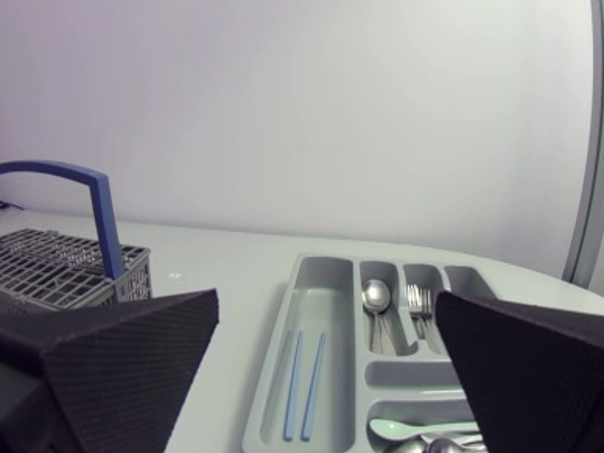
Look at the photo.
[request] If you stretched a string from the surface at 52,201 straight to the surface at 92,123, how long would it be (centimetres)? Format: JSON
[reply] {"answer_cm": 27.6}
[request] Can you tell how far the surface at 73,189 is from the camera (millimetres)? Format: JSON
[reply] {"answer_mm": 834}
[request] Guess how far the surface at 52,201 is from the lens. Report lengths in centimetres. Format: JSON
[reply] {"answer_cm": 84.9}
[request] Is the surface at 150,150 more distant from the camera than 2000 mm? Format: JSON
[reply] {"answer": false}
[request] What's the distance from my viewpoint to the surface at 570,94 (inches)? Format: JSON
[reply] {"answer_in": 26.7}
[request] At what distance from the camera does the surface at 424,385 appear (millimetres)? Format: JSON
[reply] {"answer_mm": 310}
